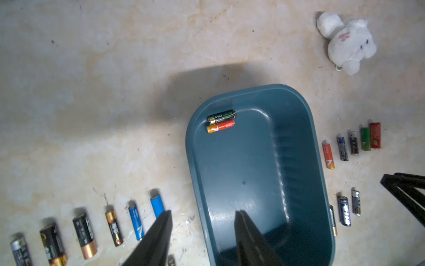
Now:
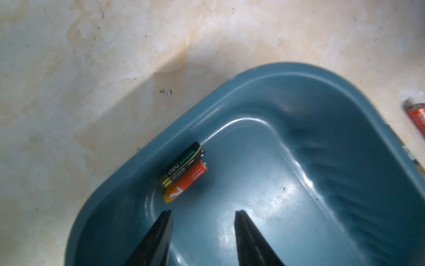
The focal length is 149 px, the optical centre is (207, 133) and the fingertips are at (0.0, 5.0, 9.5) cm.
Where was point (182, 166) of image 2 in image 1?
[223, 117]
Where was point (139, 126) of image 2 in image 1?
[205, 86]
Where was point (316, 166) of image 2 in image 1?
[282, 148]
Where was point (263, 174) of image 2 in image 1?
[257, 142]
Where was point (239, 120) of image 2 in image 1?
[255, 110]
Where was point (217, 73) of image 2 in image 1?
[253, 82]
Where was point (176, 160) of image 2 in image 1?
[220, 112]
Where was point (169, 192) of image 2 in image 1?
[211, 127]
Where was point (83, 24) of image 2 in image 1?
[198, 18]
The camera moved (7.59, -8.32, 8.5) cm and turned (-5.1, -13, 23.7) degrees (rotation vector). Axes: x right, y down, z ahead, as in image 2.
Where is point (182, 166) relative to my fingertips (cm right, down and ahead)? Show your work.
In image 1: (223, 117)
Lens distortion: small
Without the rotation = (223, 117) rotated by (5.1, 13, -23.7) degrees = (247, 90)
Disparity in y = 90 - 166 = -76 px
Pixels from centre = 90 - 133 = -43 px
Depth = (focal length * move down - pixels from centre * move ahead) / disparity = (149 * (-8.32) - (-43) * 8.5) / (-76) = (-1239.68 - (-365.5)) / (-76) = -874.18 / (-76) = 11.5 cm
Right of the camera = (x - centre x) * depth / focal length = (182 - 207) * 11.5 / 149 = -1.9 cm
Down from the camera = (y - centre y) * depth / focal length = (166 - 133) * 11.5 / 149 = 2.5 cm
From the fingertips = (right, down, depth) - fingertips = (-1.9, 2.5, 11.5) - (0.0, 5.0, 9.5) = (-1.9, -2.5, 2.0) cm
Between the fingers? no
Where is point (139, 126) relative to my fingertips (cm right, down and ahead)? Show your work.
In image 1: (205, 86)
Lens distortion: small
Without the rotation = (205, 86) rotated by (5.1, 13, -23.7) degrees = (216, 69)
Disparity in x = 216 - 139 = 77 px
Pixels from centre = 216 - 207 = 9 px
Depth = (focal length * move right - pixels from centre * move ahead) / disparity = (149 * 7.59 - 9 * 8.5) / 77 = (1130.91 - 76.5) / 77 = 1054.41 / 77 = 13.7 cm
Right of the camera = (x - centre x) * depth / focal length = (139 - 207) * 13.7 / 149 = -6.3 cm
Down from the camera = (y - centre y) * depth / focal length = (126 - 133) * 13.7 / 149 = -0.6 cm
From the fingertips = (right, down, depth) - fingertips = (-6.3, -0.6, 13.7) - (0.0, 5.0, 9.5) = (-6.3, -5.6, 4.2) cm
Between the fingers? no
